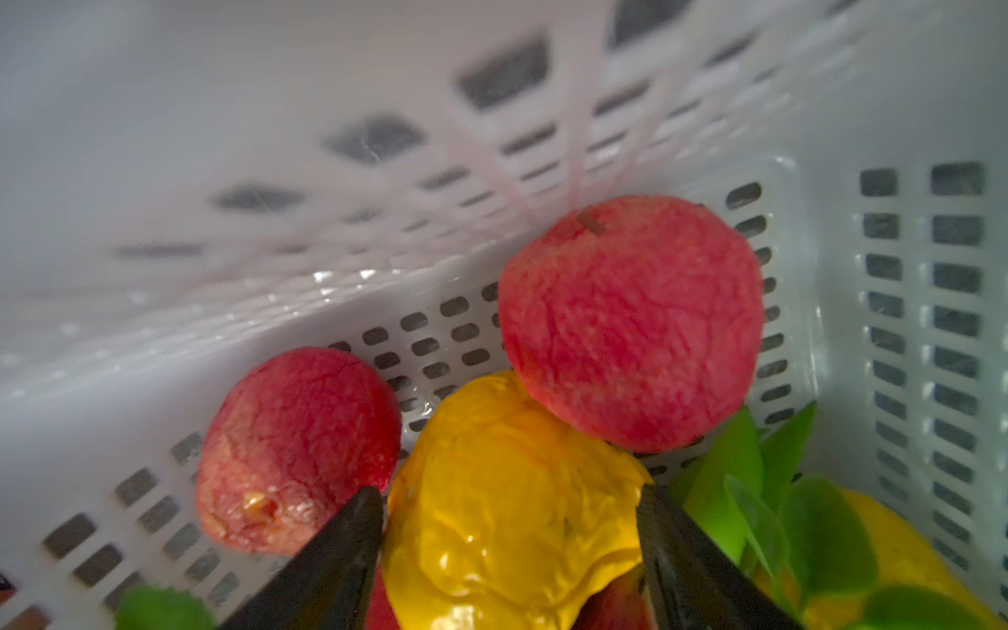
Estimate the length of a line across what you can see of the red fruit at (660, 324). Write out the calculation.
Physical size ≈ 5.1 cm
Opposite edges: (500, 324), (764, 324)
Size in pixels = 764 - 500 = 264 px
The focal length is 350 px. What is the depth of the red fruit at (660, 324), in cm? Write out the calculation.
Depth = focal length * physical size / size in pixels = 350 * 5.1 / 264 = 6.8 cm
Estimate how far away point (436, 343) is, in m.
0.128
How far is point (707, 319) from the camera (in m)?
0.061
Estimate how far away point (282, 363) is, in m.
0.100
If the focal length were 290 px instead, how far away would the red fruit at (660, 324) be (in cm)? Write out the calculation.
Depth = focal length * physical size / size in pixels = 290 * 5.1 / 264 = 5.6 cm
